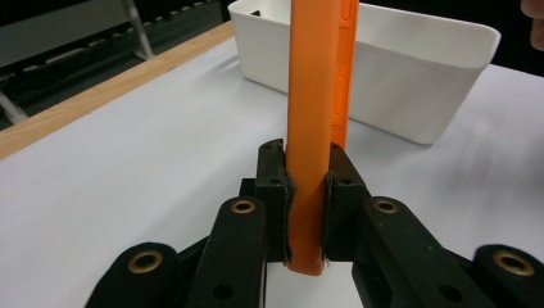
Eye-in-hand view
Measured from the camera, the closer of the white bin at column 411, row 82 and the surface at column 59, row 161 is the white bin at column 411, row 82.
In the real scene, the white bin at column 411, row 82 and the orange phone case at column 314, row 128 are separated by 21.2 centimetres, point to point.
From the lens, the orange phone case at column 314, row 128 is about 8.1 centimetres away.
Between the surface at column 268, row 108 and the surface at column 59, row 161, the distance is 23.9 centimetres.
The range from the camera to the surface at column 175, row 31 is 204.1 centimetres.
The range from the camera to the surface at column 268, row 108 is 34.8 centimetres.
Of the surface at column 71, row 235 and the surface at column 463, row 63, the one farther from the camera is the surface at column 463, row 63.
